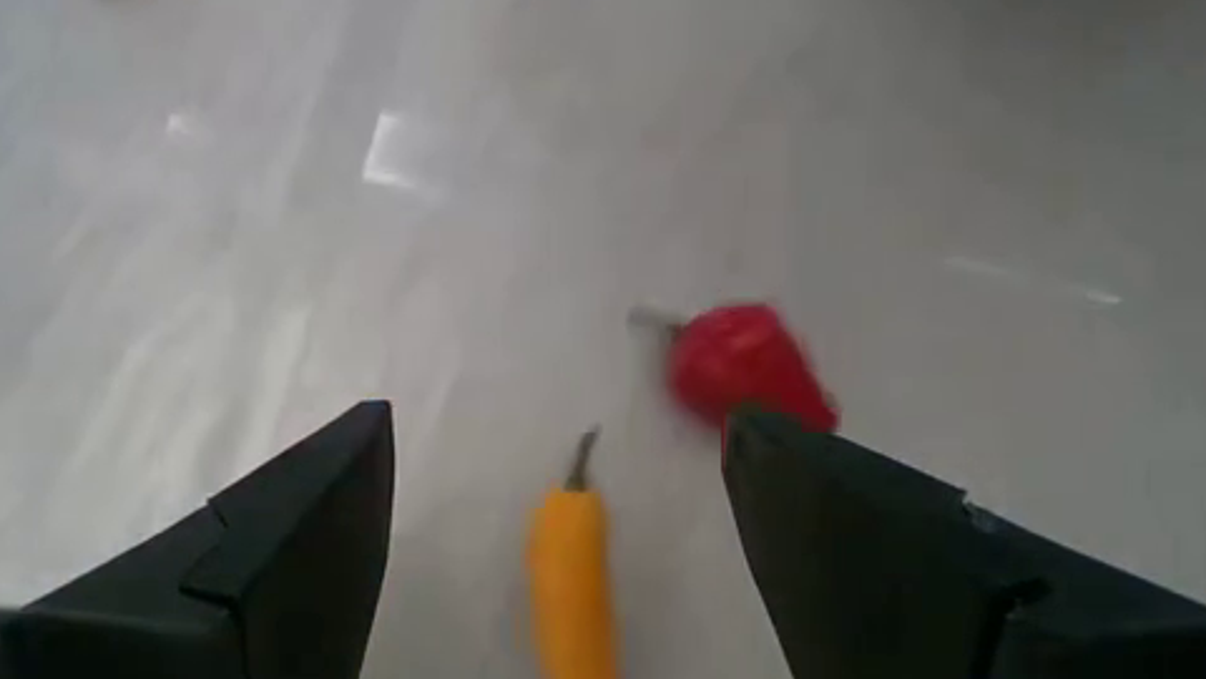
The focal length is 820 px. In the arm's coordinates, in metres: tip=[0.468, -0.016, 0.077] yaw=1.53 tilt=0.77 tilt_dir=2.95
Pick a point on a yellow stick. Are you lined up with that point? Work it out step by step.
Yellow stick: at (574, 609)
Spot straight below the gripper: (486, 529)
Error right in the picture ~ 0.016 m
Error up in the picture ~ -0.016 m
Picture right, in the arm's axes = (cos(yaw), sin(yaw)) = (cos(1.53), sin(1.53)) = (0.041, 0.999)
Picture up, in the arm's axes = (-sin(yaw), cos(yaw)) = (-0.999, 0.041)
Move = error right * picture right + error up * picture up = 0.016 * (0.041, 0.999) + (-0.016) * (-0.999, 0.041) = (0.017, 0.015) m
Target = tip + move = (0.468, -0.016) + (0.017, 0.015) = (0.485, -0.001) m
Length of the move = sqrt(0.017**2 + 0.015**2) = 0.023 m
Lined up (within 0.02 m)? 0.023 >= 0.02, so no
